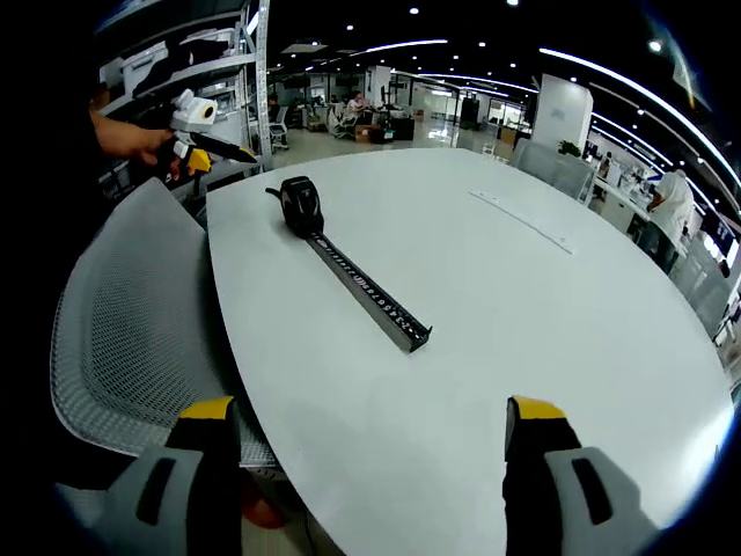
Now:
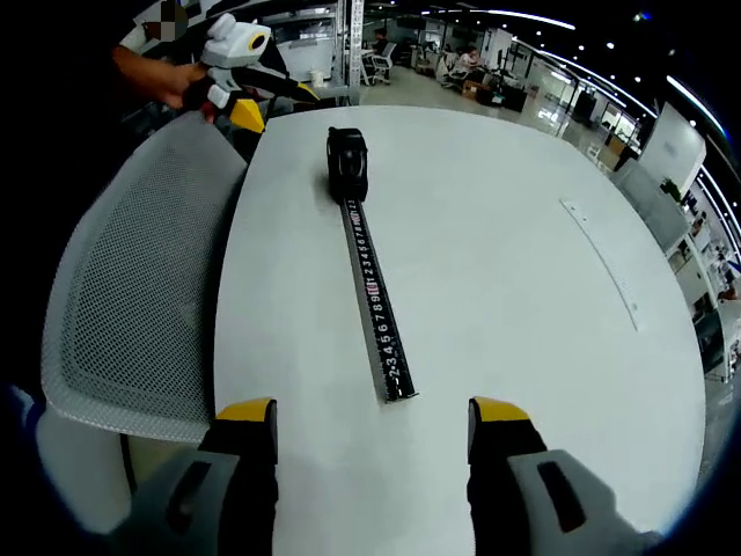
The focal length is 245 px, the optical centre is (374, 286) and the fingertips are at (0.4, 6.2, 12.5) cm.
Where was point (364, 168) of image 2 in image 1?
[318, 204]
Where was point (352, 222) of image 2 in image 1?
[322, 247]
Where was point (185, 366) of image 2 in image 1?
[207, 387]
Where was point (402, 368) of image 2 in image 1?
[410, 320]
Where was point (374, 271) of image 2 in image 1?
[356, 271]
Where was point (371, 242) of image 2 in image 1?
[343, 255]
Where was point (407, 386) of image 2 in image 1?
[419, 329]
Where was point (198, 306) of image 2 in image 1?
[202, 340]
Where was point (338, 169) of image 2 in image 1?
[299, 209]
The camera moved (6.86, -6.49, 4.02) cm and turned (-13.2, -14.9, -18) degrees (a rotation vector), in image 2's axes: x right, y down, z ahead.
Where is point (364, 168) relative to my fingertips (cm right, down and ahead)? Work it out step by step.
In image 1: (318, 204)
Lens distortion: small
With the camera's turn undone = (318, 204) rotated by (13.2, 14.9, 18) degrees = (420, 132)
Parallax in x = 420 - 364 = 56 px
Pixels from centre = 420 - 374 = 46 px
Depth = (focal length × move right - pixels from centre × move ahead) / parallax = (245 × 6.86 - 46 × 4.02) / 56 = (1680.7 - 184.92) / 56 = 1495.78 / 56 = 26.7 cm
Right of the camera ≈ -1.2 cm
Down from the camera ≈ -14.0 cm
From the fingertips = (right, down, depth) - fingertips = (-1.2, -14.0, 26.7) - (0.4, 6.2, 12.5) = (-1.6, -20.2, 14.2) cm
Between the fingers? no
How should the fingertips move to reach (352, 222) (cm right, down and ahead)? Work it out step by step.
In image 1: (322, 247)
Lens distortion: small
With the camera's turn undone = (322, 247) rotated by (13.2, 14.9, 18) degrees = (409, 182)
Parallax in x = 409 - 352 = 57 px
Pixels from centre = 409 - 374 = 35 px
Depth = (focal length × move right - pixels from centre × move ahead) / parallax = (245 × 6.86 - 35 × 4.02) / 57 = (1680.7 - 140.7) / 57 = 1540 / 57 = 27.0 cm
Right of the camera ≈ -2.5 cm
Down from the camera ≈ -7.2 cm
From the fingertips = (right, down, depth) - fingertips = (-2.5, -7.2, 27.0) - (0.4, 6.2, 12.5) = (-2.9, -13.4, 14.5) cm
Between the fingers? no
